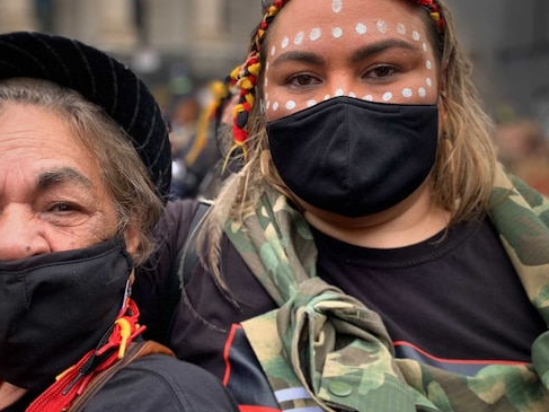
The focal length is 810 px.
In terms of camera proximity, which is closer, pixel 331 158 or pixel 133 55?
pixel 331 158

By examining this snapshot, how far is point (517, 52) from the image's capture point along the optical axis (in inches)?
763

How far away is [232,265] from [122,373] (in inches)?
14.8

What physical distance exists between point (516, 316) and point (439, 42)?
1.87 feet

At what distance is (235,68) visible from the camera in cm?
189

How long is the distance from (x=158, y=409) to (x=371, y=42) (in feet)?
2.60

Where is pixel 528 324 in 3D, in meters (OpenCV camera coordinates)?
(0.47, 0.22, 1.55)

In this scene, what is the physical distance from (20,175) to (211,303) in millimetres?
433

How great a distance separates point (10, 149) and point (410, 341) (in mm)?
783

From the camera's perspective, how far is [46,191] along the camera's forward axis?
4.30ft

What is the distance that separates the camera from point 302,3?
5.22 feet

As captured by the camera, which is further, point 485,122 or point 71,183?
point 485,122

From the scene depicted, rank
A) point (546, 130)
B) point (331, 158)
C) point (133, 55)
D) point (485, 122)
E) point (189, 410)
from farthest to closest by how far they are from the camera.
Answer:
point (133, 55) → point (546, 130) → point (485, 122) → point (331, 158) → point (189, 410)

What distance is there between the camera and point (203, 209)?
1.74m

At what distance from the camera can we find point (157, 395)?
46.3 inches

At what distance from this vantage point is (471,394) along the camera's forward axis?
141 cm

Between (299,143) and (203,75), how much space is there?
25989 mm

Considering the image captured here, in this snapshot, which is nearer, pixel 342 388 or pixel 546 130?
pixel 342 388

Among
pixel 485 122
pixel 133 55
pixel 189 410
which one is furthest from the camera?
pixel 133 55

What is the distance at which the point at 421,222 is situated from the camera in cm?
166

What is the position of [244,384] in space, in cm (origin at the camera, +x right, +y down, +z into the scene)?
(-5, 31, 140)

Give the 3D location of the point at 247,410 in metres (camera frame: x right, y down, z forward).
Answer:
(-0.05, 0.35, 1.37)

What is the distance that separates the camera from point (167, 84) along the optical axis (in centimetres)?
2025
